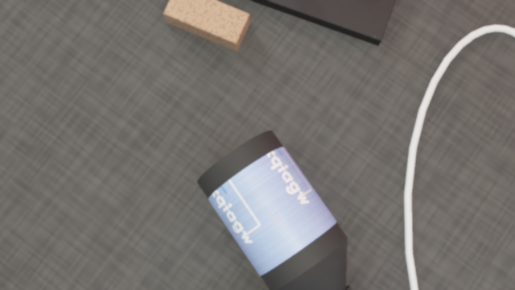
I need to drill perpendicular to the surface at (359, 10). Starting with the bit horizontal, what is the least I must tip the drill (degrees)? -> 90 deg.
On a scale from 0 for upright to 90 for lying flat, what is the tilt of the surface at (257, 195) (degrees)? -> 83 deg.
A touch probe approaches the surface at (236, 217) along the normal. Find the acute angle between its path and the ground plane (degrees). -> 44 deg.
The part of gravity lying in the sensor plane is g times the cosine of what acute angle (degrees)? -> 81 deg.
